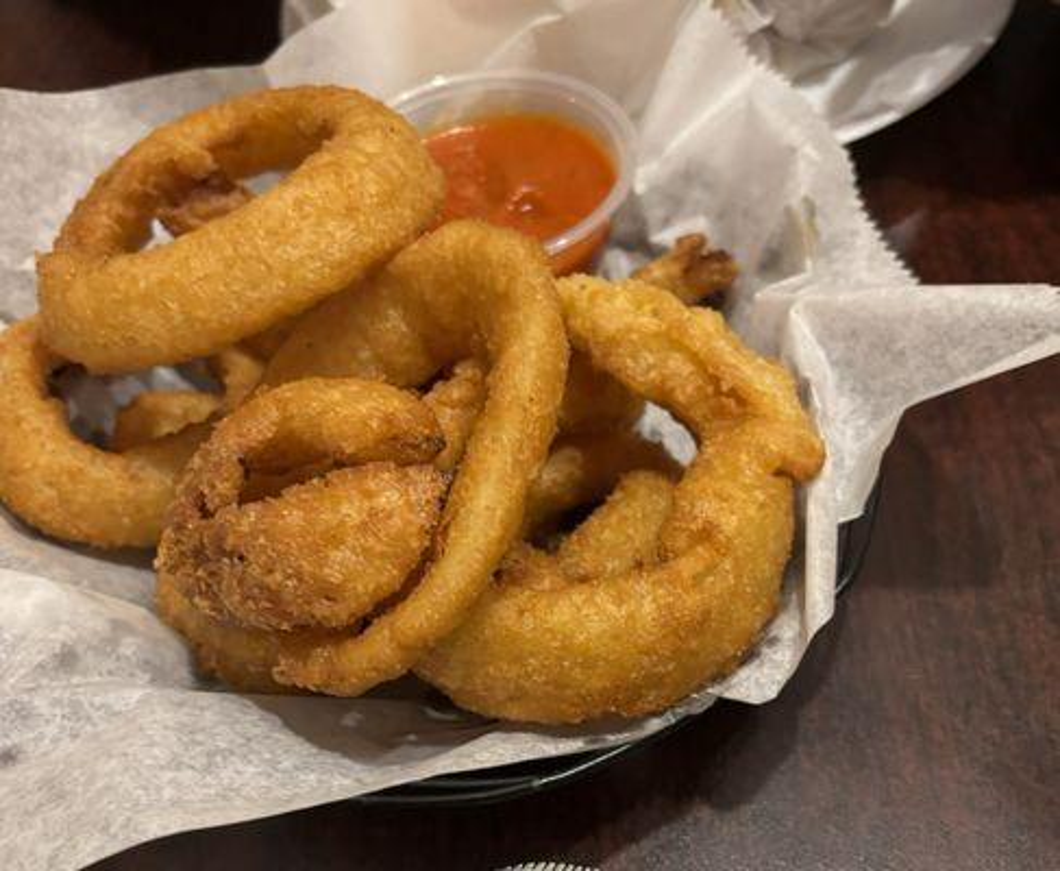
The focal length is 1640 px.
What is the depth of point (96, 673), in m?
0.355
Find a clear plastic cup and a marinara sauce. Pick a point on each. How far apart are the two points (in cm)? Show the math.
Clear plastic cup: pixel (543, 101), depth ≈ 46.6 cm
Marinara sauce: pixel (525, 177), depth ≈ 45.4 cm
Gap in the image plane ≈ 2.4 cm
Depth gap = 46.6 - 45.4 = 1.2 cm
Straight-line distance = sqrt(gap in the image plane^2 + depth gap^2) = sqrt(2.4^2 + 1.2^2) = 2.7 cm
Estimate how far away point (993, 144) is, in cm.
47.7
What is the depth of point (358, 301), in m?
0.380
